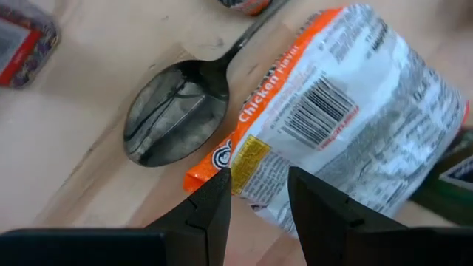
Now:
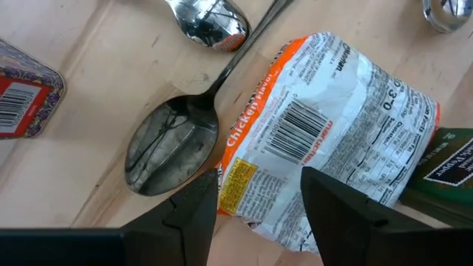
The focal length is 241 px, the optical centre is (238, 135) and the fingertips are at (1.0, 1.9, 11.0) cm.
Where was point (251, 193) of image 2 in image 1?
[260, 175]
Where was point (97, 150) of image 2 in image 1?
[92, 111]
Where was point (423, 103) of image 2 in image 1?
[454, 98]
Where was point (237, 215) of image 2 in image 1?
[242, 196]
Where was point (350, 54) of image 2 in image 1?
[388, 33]
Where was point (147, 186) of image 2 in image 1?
[147, 157]
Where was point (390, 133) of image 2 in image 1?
[415, 126]
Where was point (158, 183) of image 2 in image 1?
[159, 154]
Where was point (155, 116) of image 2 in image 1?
[163, 79]
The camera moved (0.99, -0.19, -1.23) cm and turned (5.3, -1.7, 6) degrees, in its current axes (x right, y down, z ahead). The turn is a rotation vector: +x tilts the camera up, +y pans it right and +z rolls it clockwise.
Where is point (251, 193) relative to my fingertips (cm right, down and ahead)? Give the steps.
Match in image 1: (260, 175)
Lens distortion: small
With the camera's turn undone = (260, 175) rotated by (-5.3, 1.7, -6) degrees = (273, 195)
Disparity in x = 273 - 251 = 22 px
Pixels from centre = 273 - 238 = 35 px
Depth = (focal length * move right - pixels from centre * move ahead) / disparity = (241 * 0.99 - 35 * (-1.23)) / 22 = (238.59 - (-43.05)) / 22 = 281.64 / 22 = 12.8 cm
Right of the camera = (x - centre x) * depth / focal length = (251 - 238) * 12.8 / 241 = 0.7 cm
Down from the camera = (y - centre y) * depth / focal length = (193 - 135) * 12.8 / 241 = 3.1 cm
Offset = (right, down, depth) - fingertips = (0.7, 3.1, 12.8) - (1.0, 1.9, 11.0) = (-0.3, 1.2, 1.8) cm
Is that point where the fingertips would close? maybe
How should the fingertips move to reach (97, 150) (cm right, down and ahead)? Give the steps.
Match in image 1: (92, 111)
Lens distortion: small
With the camera's turn undone = (92, 111) rotated by (-5.3, 1.7, -6) degrees = (101, 148)
Disparity in x = 101 - 97 = 4 px, too small to triangulate
Estimated depth ~ 15.4 cm
Right of the camera = (x - centre x) * depth / focal length = (97 - 238) * 15.4 / 241 = -9.0 cm
Down from the camera = (y - centre y) * depth / focal length = (150 - 135) * 15.4 / 241 = 1.0 cm
Offset = (right, down, depth) - fingertips = (-9.0, 1.0, 15.4) - (1.0, 1.9, 11.0) = (-10.0, -0.9, 4.4) cm
Is that point where the fingertips would close? no
